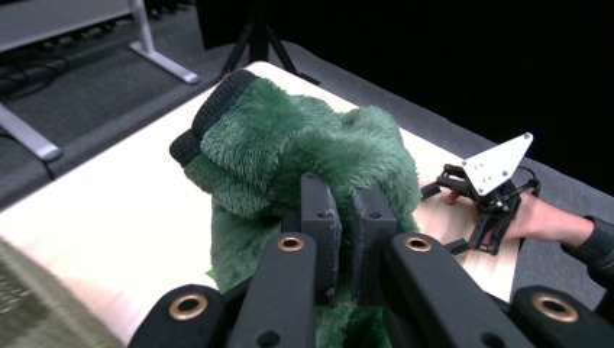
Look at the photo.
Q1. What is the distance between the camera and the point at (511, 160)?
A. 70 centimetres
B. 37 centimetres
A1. B

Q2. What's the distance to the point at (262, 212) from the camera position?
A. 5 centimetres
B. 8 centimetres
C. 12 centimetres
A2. C

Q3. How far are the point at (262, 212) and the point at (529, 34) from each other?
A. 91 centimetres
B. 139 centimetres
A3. B

